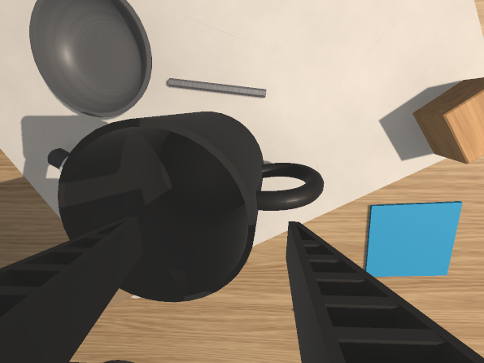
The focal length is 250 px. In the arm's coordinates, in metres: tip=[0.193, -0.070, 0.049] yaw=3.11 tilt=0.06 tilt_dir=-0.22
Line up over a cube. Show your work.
Cube: at (470, 118)
Going straight down, the gripper lands at: (242, 174)
Error right in the image ≈ 0.140 m
Error up in the image ≈ 0.049 m
Image right, in the arm's axes = (cos(yaw), sin(yaw)) = (cos(3.11), sin(3.11)) = (-1.000, 0.032)
Image up, in the arm's axes = (-sin(yaw), cos(yaw)) = (-0.032, -1.000)
Move = error right * image right + error up * image up = 0.140 * (-1.000, 0.032) + 0.049 * (-0.032, -1.000) = (-0.142, -0.045) m
Target = tip + move = (0.193, -0.070) + (-0.142, -0.045) = (0.051, -0.115) m
Length of the move = sqrt((-0.142)^2 + (-0.045)^2) = 0.149 m
Lined up before moving (within 0.02 m)? 0.149 >= 0.02, so no
